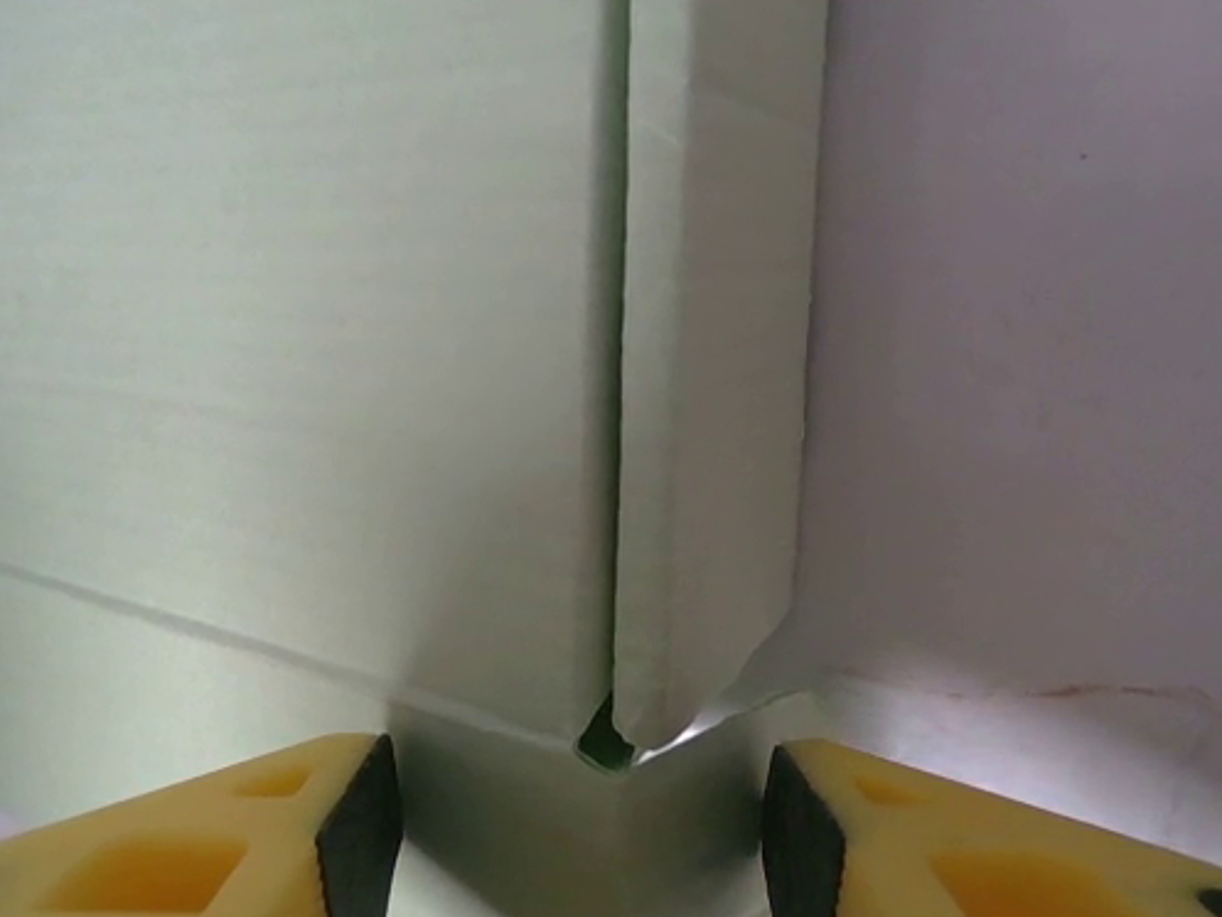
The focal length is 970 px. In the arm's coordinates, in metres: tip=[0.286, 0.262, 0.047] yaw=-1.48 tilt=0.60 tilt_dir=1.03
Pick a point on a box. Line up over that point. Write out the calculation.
Box: pixel (207, 266)
Spot straight below the gripper: (582, 783)
Gap right in the image ≈ -0.042 m
Gap up in the image ≈ 0.050 m
Image right, in the arm's axes = (cos(yaw), sin(yaw)) = (cos(-1.48), sin(-1.48)) = (0.091, -0.996)
Image up, in the arm's axes = (-sin(yaw), cos(yaw)) = (0.996, 0.091)
Move = gap right × image right + gap up × image up = -0.042 × (0.091, -0.996) + 0.050 × (0.996, 0.091) = (0.046, 0.046) m
New position = tip + move = (0.286, 0.262) + (0.046, 0.046) = (0.332, 0.308) m
Length of the move = √(0.046² + 0.046²) = 0.065 m
Already lined up (within 0.02 m)? 0.065 ≥ 0.02, so no
